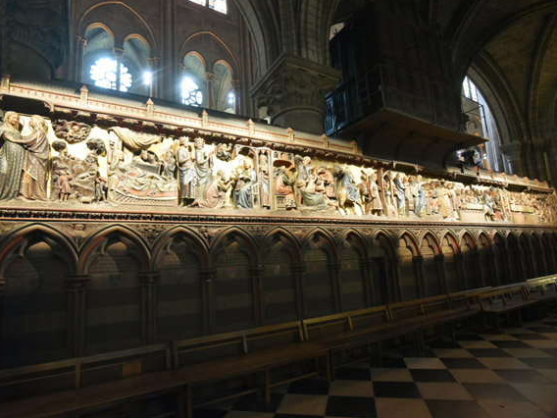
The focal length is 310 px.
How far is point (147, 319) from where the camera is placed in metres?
4.92

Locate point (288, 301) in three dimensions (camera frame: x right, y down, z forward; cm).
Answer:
(21, 196, 661)

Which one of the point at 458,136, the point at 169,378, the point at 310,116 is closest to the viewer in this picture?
the point at 169,378

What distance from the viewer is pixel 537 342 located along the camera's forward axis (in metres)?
6.99

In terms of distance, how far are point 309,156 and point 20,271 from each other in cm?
582

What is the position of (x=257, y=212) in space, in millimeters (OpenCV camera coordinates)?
(-436, 74, 6381)

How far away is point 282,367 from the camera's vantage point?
19.2ft

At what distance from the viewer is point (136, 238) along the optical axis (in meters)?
5.04

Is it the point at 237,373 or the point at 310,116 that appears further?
the point at 310,116

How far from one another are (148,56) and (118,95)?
38.6ft

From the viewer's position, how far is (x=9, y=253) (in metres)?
4.17

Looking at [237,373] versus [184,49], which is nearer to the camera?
[237,373]

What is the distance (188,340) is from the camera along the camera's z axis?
16.1 feet

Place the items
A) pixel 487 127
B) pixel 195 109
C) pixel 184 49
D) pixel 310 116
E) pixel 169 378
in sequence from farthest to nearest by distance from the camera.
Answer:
pixel 487 127
pixel 184 49
pixel 310 116
pixel 195 109
pixel 169 378

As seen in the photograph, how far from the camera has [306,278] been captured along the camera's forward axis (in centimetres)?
698

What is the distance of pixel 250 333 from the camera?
5.49m

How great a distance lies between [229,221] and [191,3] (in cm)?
1586

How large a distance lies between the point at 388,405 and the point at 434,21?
12925 mm

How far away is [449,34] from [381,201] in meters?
8.47

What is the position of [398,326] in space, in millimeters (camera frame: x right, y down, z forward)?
(2541, 2491, 6691)

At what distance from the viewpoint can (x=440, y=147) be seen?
1077 cm

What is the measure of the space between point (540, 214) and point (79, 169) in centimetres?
1827

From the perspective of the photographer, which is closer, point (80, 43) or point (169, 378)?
point (169, 378)
